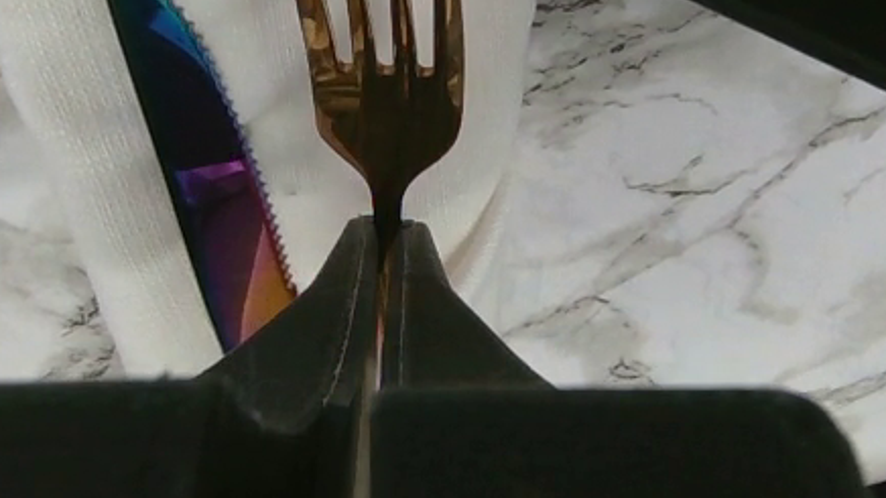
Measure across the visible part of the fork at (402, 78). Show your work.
Actual size ≈ 2.4 cm
Edges: (314, 91), (463, 70)
Size in the image = sqrt((463 - 314)^2 + (91 - 70)^2) = 150 px
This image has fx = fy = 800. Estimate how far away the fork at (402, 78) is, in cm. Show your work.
Depth = focal length * actual size / size in the image = 800 * 2.4 / 150 = 12.8 cm
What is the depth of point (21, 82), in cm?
13.1
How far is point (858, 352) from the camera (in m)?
0.262
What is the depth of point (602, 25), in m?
0.168
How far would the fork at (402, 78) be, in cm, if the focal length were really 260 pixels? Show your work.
Depth = focal length * actual size / size in the image = 260 * 2.4 / 150 = 4.2 cm
